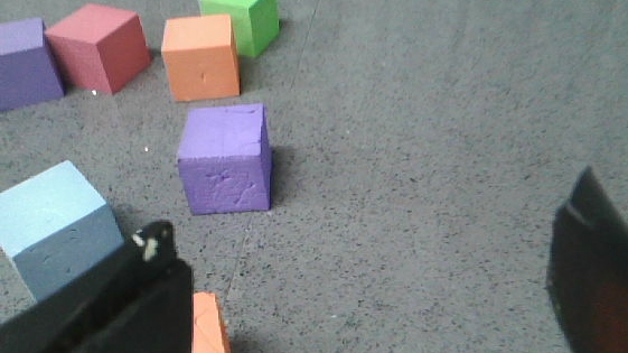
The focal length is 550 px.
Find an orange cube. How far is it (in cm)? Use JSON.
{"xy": [199, 56], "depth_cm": 50.6}
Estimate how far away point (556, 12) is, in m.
0.676
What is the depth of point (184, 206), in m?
0.431
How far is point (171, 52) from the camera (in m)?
0.499
